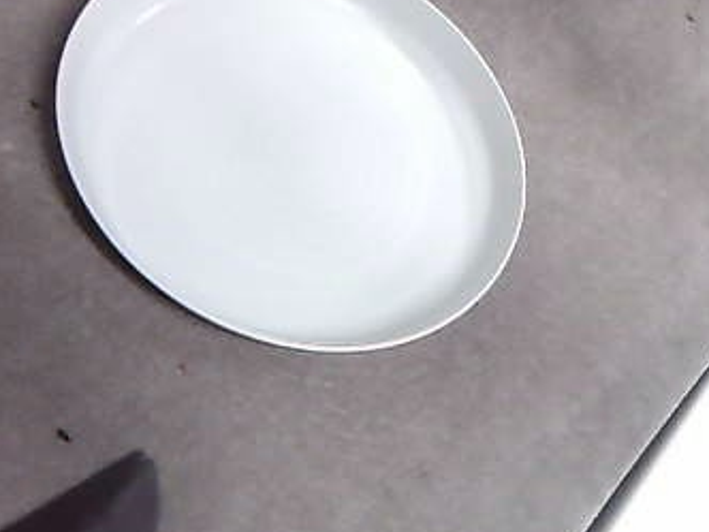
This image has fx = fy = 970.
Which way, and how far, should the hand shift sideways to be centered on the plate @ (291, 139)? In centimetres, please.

It comes to 7.7 centimetres to the left.

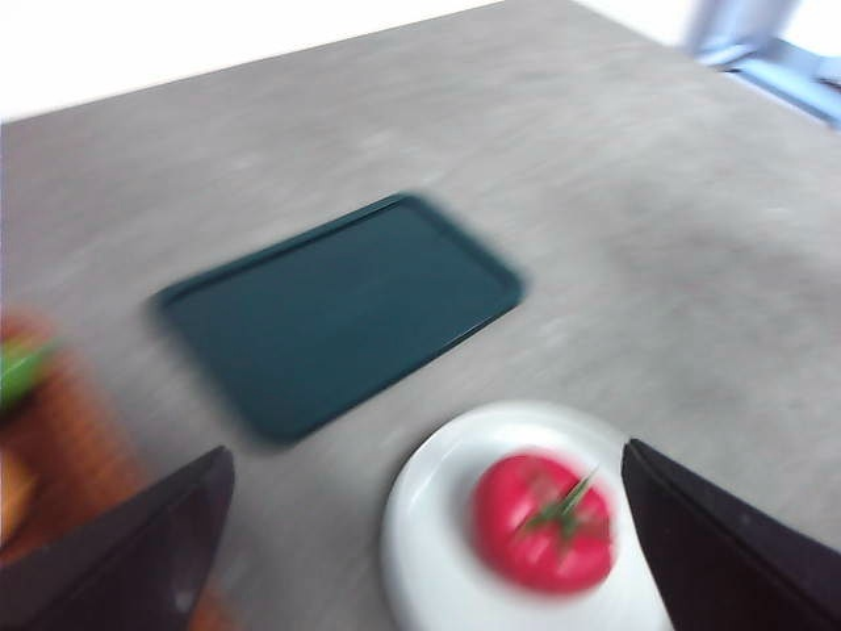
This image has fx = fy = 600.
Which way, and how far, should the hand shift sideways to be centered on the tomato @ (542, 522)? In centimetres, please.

It comes to 5.9 centimetres to the right.

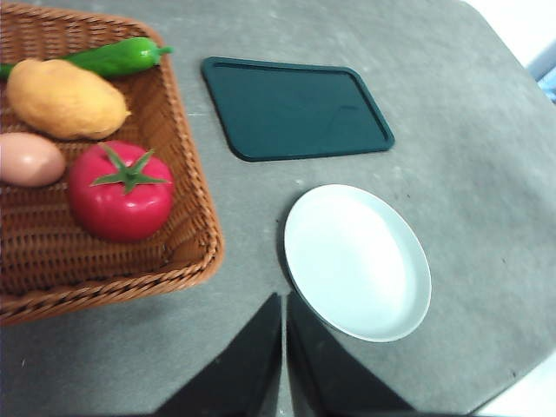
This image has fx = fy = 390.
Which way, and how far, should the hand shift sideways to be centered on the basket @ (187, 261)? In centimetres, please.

It comes to 8.3 centimetres to the left.

